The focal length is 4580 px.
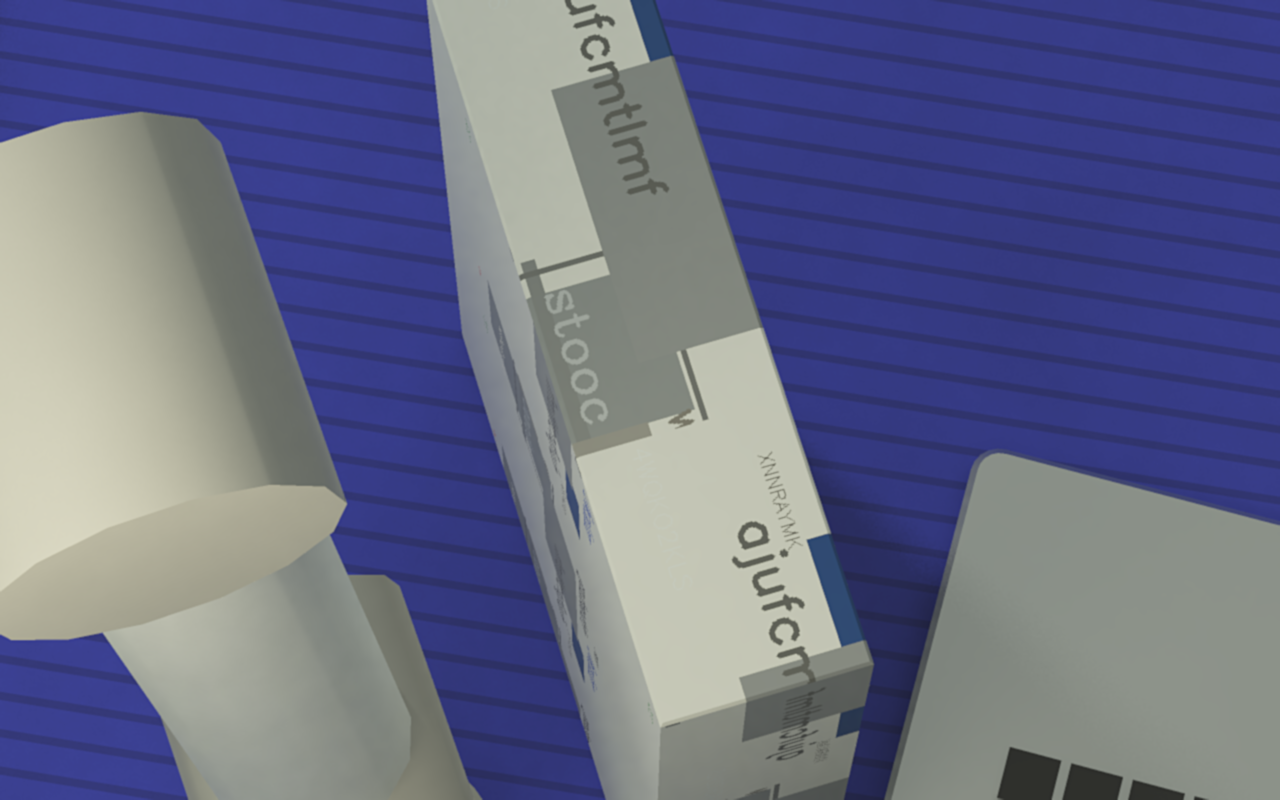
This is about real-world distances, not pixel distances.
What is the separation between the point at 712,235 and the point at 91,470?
34.1 cm

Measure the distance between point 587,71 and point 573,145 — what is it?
2.0cm

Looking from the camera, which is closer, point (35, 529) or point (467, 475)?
point (35, 529)

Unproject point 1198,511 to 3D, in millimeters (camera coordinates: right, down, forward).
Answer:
(170, 34, 1396)

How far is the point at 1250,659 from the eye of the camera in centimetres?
138.2

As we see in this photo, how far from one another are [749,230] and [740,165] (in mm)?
22

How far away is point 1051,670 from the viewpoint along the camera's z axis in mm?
1381

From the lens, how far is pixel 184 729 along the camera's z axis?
1036 millimetres

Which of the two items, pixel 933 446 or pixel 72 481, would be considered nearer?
pixel 72 481

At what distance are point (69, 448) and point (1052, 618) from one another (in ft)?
2.05

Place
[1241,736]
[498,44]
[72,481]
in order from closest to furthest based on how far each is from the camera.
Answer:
1. [72,481]
2. [498,44]
3. [1241,736]

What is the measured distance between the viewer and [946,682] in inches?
54.31

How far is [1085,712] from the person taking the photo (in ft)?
4.52

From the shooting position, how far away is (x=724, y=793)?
1182 mm

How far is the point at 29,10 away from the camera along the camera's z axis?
1.46m

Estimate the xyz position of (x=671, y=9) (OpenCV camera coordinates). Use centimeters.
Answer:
(1.0, -12.4, 145.6)

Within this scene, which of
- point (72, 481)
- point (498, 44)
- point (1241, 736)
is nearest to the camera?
point (72, 481)

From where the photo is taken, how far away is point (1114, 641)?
4.539 ft

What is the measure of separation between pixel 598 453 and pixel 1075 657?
12.49 inches

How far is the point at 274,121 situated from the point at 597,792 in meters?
0.24

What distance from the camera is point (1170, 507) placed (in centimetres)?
139.6

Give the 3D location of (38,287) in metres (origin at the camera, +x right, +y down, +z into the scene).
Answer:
(-0.107, -0.020, 0.815)
